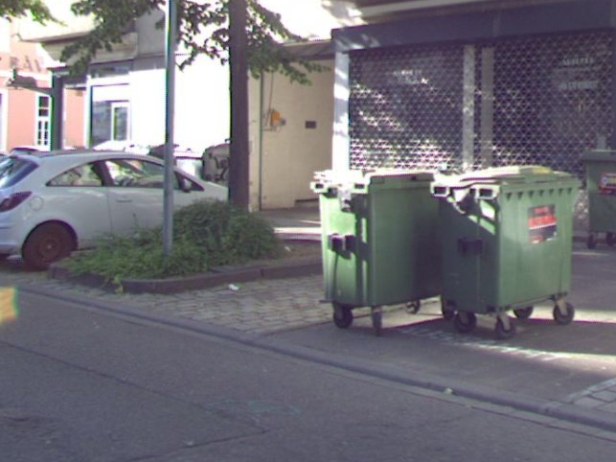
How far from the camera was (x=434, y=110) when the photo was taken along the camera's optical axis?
16.1 m

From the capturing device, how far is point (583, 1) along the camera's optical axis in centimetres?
1365

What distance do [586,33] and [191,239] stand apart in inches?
242

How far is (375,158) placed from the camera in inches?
721

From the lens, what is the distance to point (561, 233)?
312 inches

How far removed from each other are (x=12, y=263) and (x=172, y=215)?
2.02 meters

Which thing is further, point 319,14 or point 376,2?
point 319,14

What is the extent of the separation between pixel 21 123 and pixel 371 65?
2916cm

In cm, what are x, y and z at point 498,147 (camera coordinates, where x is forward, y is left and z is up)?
(1511, -307, 129)

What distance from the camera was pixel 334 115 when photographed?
18054mm

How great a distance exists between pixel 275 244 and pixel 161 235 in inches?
62.8

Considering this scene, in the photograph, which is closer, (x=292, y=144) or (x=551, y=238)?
(x=551, y=238)

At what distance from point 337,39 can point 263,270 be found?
699 cm

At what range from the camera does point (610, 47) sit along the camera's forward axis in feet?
43.4

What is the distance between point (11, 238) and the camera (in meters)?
12.3

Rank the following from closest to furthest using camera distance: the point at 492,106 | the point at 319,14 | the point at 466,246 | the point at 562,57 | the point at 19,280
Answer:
1. the point at 466,246
2. the point at 19,280
3. the point at 562,57
4. the point at 492,106
5. the point at 319,14

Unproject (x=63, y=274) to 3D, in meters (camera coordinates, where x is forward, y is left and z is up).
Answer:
(11.69, 2.71, -0.45)

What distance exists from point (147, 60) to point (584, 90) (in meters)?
12.6

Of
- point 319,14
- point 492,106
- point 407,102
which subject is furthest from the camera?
point 319,14

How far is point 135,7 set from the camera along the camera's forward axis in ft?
45.0

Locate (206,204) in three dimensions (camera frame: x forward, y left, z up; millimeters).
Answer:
(14007, 1375, 379)

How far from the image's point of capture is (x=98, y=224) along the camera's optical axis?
13.0 meters
